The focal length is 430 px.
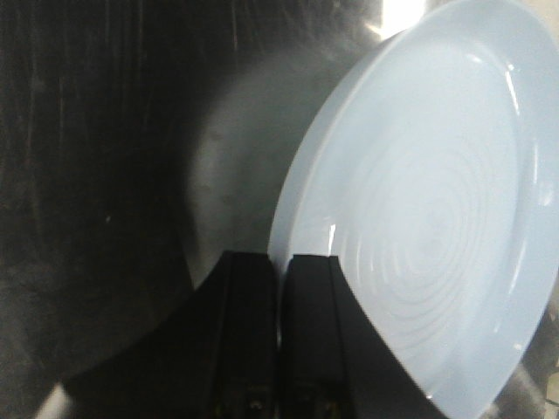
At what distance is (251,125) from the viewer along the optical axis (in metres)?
0.164

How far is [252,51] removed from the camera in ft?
0.522

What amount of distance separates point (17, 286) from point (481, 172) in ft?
0.601

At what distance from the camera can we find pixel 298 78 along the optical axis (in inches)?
6.57

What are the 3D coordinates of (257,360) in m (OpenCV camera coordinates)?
(-0.002, 0.029, 0.075)

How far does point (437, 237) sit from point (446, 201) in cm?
1.6

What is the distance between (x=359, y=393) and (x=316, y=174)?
61 millimetres

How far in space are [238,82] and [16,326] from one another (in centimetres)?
10.8

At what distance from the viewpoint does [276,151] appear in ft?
0.571

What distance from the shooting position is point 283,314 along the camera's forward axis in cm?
9.0

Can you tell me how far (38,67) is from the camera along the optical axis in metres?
0.136

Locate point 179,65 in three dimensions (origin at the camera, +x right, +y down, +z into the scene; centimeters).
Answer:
(-3.2, -4.5, 15.7)

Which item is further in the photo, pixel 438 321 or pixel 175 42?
pixel 438 321

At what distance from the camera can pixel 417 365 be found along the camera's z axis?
19.2 centimetres

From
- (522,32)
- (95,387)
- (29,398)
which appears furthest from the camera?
(522,32)

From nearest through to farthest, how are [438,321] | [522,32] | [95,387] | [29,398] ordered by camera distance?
[95,387], [29,398], [522,32], [438,321]

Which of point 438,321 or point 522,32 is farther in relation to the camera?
point 438,321

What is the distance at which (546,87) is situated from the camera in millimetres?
175

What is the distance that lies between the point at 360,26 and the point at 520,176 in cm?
10.6

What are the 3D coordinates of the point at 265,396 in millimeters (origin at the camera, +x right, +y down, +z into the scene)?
(0, 33, 70)

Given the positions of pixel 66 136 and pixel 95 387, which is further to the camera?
pixel 66 136

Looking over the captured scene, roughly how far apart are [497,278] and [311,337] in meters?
0.171

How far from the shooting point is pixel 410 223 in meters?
0.170
